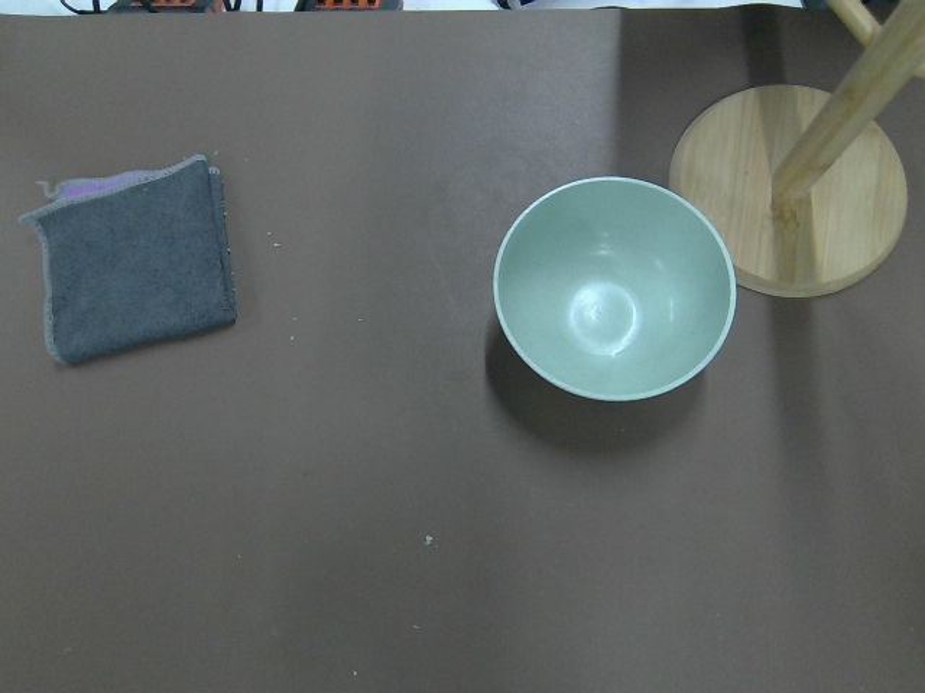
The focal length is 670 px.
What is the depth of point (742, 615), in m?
0.375
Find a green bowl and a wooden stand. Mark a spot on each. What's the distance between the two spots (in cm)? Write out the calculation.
Green bowl: at (614, 277), depth ≈ 42.2 cm
Wooden stand: at (791, 169), depth ≈ 40.6 cm
Difference across the image ≈ 12.2 cm
Depth difference = 42.2 - 40.6 = 1.6 cm
Straight-line distance = √(difference across the image² + depth difference²) = √(12.2² + 1.6²) = 12.3 cm
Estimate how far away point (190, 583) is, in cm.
39.8
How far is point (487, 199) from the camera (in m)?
0.454
